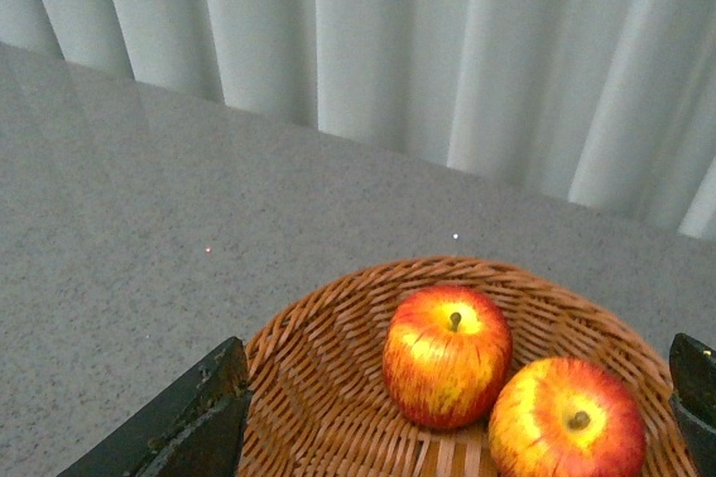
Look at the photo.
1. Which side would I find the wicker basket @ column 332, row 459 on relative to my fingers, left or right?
Left.
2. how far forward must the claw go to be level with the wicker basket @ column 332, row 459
Around 0.100 m.
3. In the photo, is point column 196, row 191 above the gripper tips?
Yes.
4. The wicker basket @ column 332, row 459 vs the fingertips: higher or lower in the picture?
Lower.
